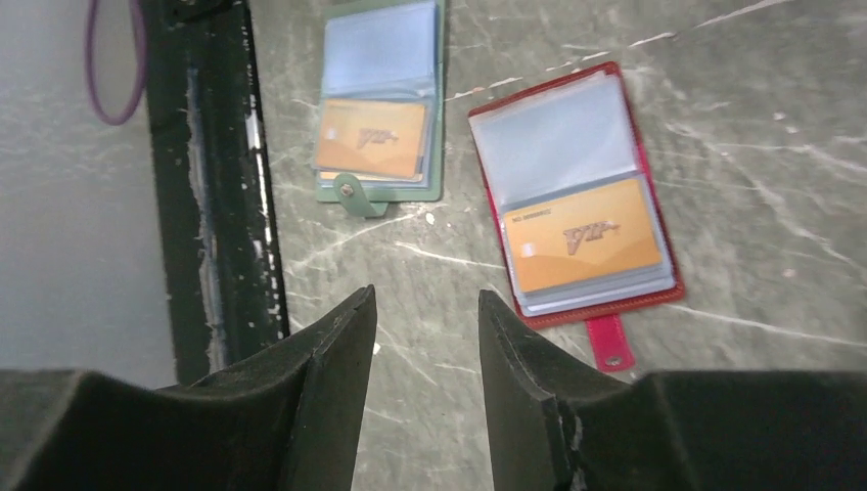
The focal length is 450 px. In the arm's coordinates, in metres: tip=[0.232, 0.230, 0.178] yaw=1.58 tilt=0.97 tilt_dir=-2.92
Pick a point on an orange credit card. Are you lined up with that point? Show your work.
Orange credit card: pixel (582, 237)
Spot straight below the gripper: (506, 286)
Offset right in the image: about 0.051 m
Offset up in the image: about 0.032 m
Image right, in the arm's axes = (cos(yaw), sin(yaw)) = (cos(1.58), sin(1.58)) = (-0.009, 1.000)
Image up, in the arm's axes = (-sin(yaw), cos(yaw)) = (-1.000, -0.009)
Move = offset right * image right + offset up * image up = 0.051 * (-0.009, 1.000) + 0.032 * (-1.000, -0.009) = (-0.032, 0.051) m
Target = tip + move = (0.232, 0.230) + (-0.032, 0.051) = (0.200, 0.281) m
Length of the move = sqrt((-0.032)^2 + 0.051^2) = 0.060 m
Lined up (within 0.02 m)? 0.060 >= 0.02, so no
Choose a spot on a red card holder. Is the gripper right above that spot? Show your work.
Red card holder: pixel (612, 352)
Spot straight below the gripper: (506, 286)
Offset right in the image: about 0.068 m
Offset up in the image: about -0.039 m
Image right, in the arm's axes = (cos(yaw), sin(yaw)) = (cos(1.58), sin(1.58)) = (-0.009, 1.000)
Image up, in the arm's axes = (-sin(yaw), cos(yaw)) = (-1.000, -0.009)
Move = offset right * image right + offset up * image up = 0.068 * (-0.009, 1.000) + (-0.039) * (-1.000, -0.009) = (0.038, 0.068) m
Target = tip + move = (0.232, 0.230) + (0.038, 0.068) = (0.270, 0.298) m
Length of the move = sqrt(0.038^2 + 0.068^2) = 0.078 m
Lined up (within 0.02 m)? 0.078 >= 0.02, so no
